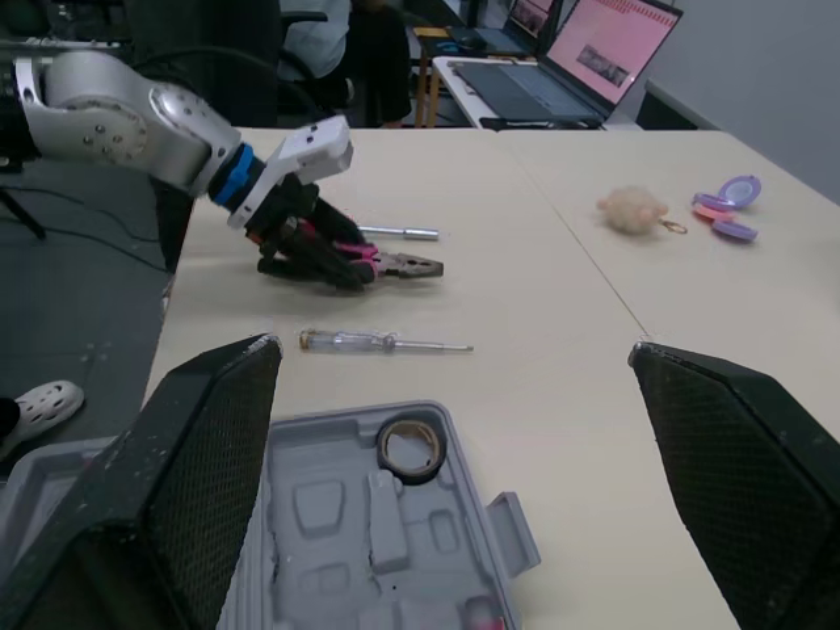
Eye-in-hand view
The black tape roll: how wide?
1.6 inches
